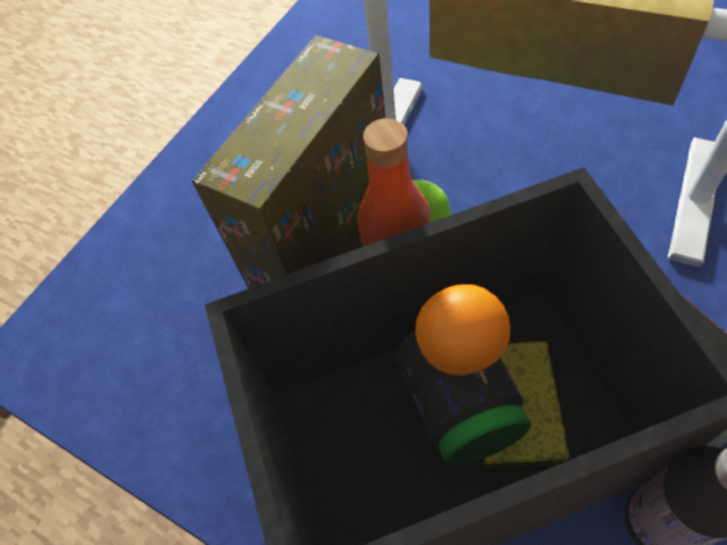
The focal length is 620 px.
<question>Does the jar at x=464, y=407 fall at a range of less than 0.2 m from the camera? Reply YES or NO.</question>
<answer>NO</answer>
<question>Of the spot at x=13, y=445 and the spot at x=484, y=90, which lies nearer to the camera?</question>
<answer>The spot at x=484, y=90</answer>
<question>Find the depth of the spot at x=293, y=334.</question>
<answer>Approx. 0.498 m</answer>
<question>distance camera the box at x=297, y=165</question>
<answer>Approx. 0.458 m</answer>
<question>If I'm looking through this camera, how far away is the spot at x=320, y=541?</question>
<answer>Approx. 0.507 m</answer>
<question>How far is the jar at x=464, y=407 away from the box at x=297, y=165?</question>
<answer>Approx. 0.215 m</answer>
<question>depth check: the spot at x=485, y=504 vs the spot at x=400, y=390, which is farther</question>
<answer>The spot at x=400, y=390</answer>
